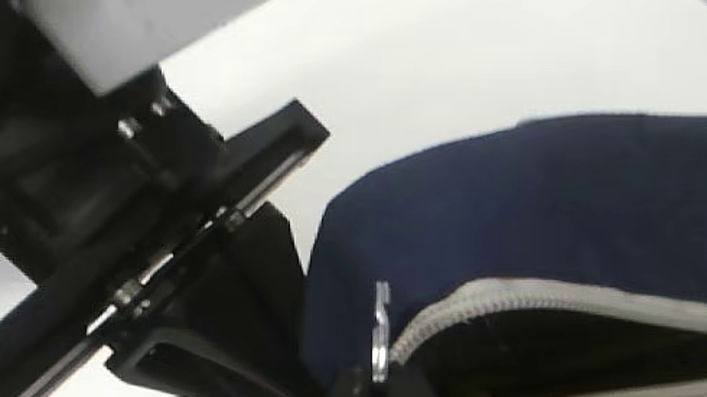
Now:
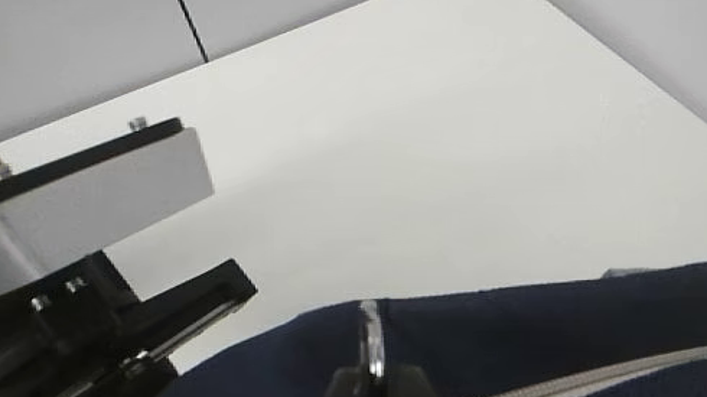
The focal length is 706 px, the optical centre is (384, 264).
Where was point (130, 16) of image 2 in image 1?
out of view
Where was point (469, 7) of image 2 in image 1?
out of view
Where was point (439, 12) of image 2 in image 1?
out of view
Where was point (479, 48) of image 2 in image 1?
out of view
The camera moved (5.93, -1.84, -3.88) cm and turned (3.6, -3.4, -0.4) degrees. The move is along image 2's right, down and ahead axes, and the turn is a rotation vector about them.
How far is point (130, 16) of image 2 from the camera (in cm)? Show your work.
In image 1: out of view, so can't triangulate
Estimated depth: about 71.3 cm
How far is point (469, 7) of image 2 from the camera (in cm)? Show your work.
In image 1: out of view, so can't triangulate
Estimated depth: about 77.5 cm
